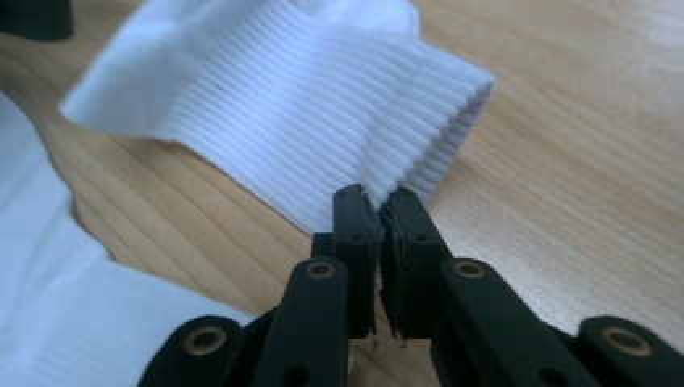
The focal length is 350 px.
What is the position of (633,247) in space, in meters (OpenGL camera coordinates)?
(0.088, -0.016, -0.105)

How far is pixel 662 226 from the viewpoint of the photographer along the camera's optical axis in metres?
0.10

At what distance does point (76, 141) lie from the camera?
0.16 meters

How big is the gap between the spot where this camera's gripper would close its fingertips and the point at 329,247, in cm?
3.6

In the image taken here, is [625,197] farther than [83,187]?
No

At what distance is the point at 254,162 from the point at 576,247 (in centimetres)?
10.7

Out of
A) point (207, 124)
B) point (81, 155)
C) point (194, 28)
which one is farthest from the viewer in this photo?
point (81, 155)

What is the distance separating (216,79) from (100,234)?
79 mm

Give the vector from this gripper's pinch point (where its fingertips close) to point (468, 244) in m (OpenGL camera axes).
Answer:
(0.032, -0.010, -0.001)

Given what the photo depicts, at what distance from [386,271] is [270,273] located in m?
0.06

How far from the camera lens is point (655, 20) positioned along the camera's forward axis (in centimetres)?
13.0

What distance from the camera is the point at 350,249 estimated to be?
2.85 inches

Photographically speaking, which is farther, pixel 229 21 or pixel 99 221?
pixel 99 221

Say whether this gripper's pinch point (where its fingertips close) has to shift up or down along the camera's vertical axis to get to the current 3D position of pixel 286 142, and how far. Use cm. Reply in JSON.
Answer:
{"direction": "up", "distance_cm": 2.3}

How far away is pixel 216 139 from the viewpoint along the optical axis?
5.12 inches

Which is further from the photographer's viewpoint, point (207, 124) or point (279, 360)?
point (207, 124)

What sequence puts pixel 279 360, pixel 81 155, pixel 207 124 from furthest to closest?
pixel 81 155
pixel 207 124
pixel 279 360

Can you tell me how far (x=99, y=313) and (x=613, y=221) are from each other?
175mm

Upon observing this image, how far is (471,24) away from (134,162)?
15.4cm

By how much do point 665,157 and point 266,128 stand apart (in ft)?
0.43

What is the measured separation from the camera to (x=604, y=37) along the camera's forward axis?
13.2cm

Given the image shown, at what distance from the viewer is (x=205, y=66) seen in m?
0.12

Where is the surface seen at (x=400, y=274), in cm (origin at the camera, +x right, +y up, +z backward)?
(1.2, -1.7, -7.4)

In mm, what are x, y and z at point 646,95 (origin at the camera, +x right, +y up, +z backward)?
(106, 34, -121)

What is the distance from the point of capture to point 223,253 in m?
0.13

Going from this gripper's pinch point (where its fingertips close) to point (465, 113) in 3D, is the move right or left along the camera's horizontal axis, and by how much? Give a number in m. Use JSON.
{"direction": "right", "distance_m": 0.024}

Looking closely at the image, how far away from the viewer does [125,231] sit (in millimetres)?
139
